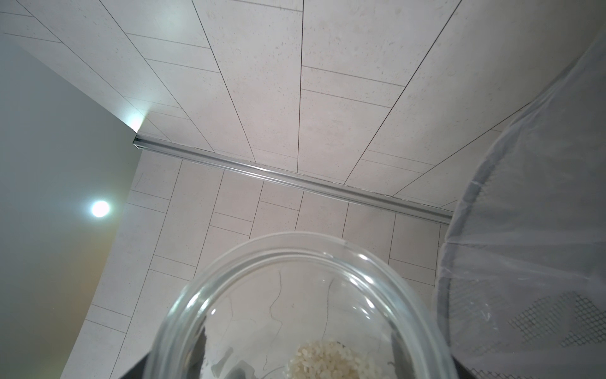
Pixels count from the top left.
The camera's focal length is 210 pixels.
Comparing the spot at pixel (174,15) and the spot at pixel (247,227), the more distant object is the spot at pixel (247,227).
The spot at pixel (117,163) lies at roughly 58.5 cm from the camera.
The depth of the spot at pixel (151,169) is 64.8 cm.
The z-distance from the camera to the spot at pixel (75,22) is 28.6 cm.
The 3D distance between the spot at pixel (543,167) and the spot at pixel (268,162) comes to 50.7 cm.
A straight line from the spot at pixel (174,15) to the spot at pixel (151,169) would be 51.3 cm long.
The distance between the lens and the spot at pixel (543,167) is 13.6 cm.
